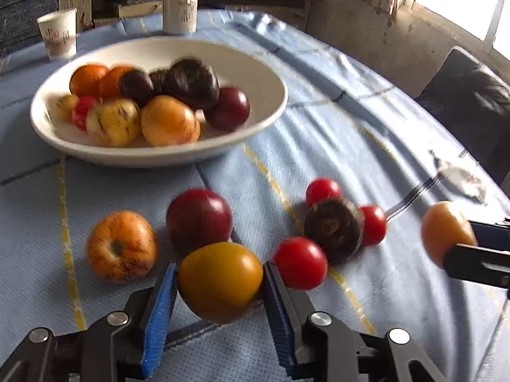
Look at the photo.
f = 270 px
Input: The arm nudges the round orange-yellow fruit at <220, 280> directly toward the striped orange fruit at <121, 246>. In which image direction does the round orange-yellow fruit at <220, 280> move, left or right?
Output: left
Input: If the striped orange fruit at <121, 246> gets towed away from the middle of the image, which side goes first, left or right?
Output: left
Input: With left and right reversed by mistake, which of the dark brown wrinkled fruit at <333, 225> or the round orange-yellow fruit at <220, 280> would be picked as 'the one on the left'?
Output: the dark brown wrinkled fruit
